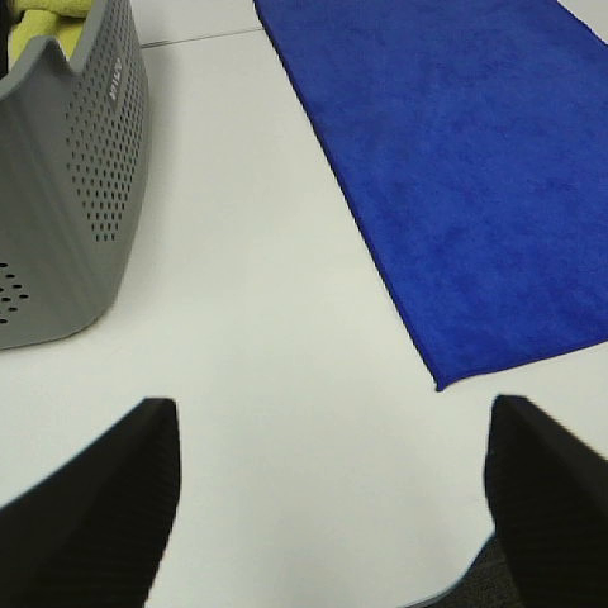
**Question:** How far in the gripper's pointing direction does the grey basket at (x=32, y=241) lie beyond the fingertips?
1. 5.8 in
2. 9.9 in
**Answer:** 2. 9.9 in

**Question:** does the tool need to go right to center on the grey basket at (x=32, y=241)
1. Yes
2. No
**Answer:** 2. No

